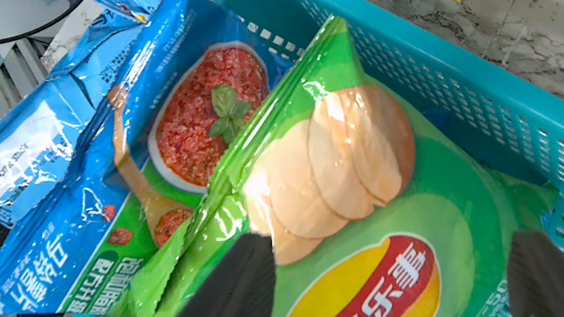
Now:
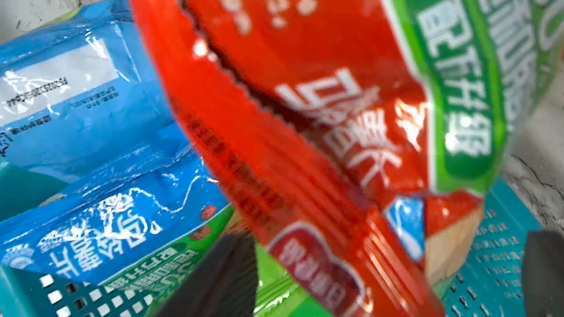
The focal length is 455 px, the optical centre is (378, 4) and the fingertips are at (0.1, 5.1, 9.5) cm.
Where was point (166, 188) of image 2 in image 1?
[74, 202]
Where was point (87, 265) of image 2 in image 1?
[39, 296]
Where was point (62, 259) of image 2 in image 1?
[20, 295]
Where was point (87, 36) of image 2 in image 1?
[35, 103]
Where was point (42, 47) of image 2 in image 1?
[5, 126]
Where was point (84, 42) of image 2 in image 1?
[33, 108]
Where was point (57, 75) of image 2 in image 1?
[19, 143]
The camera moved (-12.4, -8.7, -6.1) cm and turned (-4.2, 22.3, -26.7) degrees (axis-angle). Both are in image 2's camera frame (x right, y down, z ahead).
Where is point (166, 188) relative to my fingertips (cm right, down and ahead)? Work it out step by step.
Same point in image 1: (74, 202)
Lens distortion: small
With the camera's turn undone = (74, 202) rotated by (4.2, -22.3, 26.7) degrees = (-376, -32)
Parallax in x = -376 - 166 = -542 px
Pixels from centre = -376 - 378 = -754 px
Depth = (focal length * move right - pixels from centre * move ahead) / parallax = (455 * (-12.4) - (-754) * (-6.1)) / (-542) = (-5642 - 4599.4) / (-542) = -10241.4 / (-542) = 18.9 cm
Right of the camera ≈ -8.8 cm
Down from the camera ≈ 7.1 cm
From the fingertips = (right, down, depth) - fingertips = (-8.8, 7.1, 18.9) - (0.1, 5.1, 9.5) = (-8.9, 2.0, 9.4) cm
Between the fingers? no
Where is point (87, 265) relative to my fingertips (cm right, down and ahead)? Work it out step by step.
Same point in image 1: (39, 296)
Lens distortion: small
With the camera's turn undone = (39, 296) rotated by (4.2, -22.3, 26.7) degrees = (-529, 77)
Parallax in x = -529 - 87 = -616 px
Pixels from centre = -529 - 378 = -907 px
Depth = (focal length * move right - pixels from centre * move ahead) / parallax = (455 * (-12.4) - (-907) * (-6.1)) / (-616) = (-5642 - 5532.7) / (-616) = -11174.7 / (-616) = 18.1 cm
Right of the camera ≈ -11.6 cm
Down from the camera ≈ 9.7 cm
From the fingertips = (right, down, depth) - fingertips = (-11.6, 9.7, 18.1) - (0.1, 5.1, 9.5) = (-11.7, 4.6, 8.6) cm
Between the fingers? no
